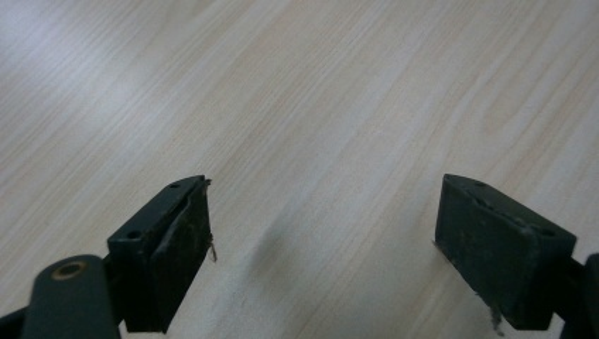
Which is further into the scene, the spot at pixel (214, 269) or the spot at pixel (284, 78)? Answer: the spot at pixel (284, 78)
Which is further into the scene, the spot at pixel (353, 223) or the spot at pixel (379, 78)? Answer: the spot at pixel (379, 78)
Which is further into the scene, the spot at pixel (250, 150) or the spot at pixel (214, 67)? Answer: the spot at pixel (214, 67)
